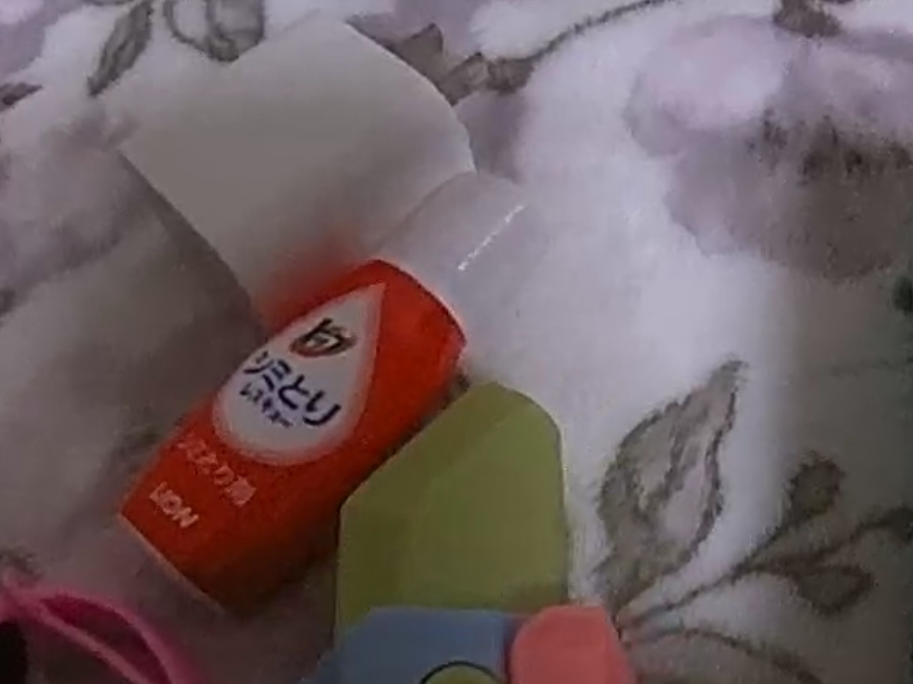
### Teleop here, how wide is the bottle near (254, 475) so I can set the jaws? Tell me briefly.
About 2.3 centimetres across.

